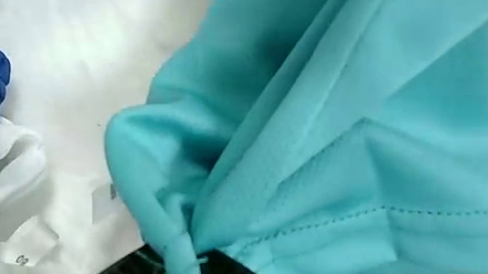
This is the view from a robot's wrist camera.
[request] To grasp the small white tag at pixel (x=34, y=239), what opening width is needed?
Options: 17 millimetres | 129 millimetres | 66 millimetres | 34 millimetres
[reply] 17 millimetres
[request] Which is nearer to us in this shot, the teal fabric shirt at pixel (x=326, y=141) or the small white tag at pixel (x=34, y=239)?
Options: the teal fabric shirt | the small white tag
[reply] the teal fabric shirt
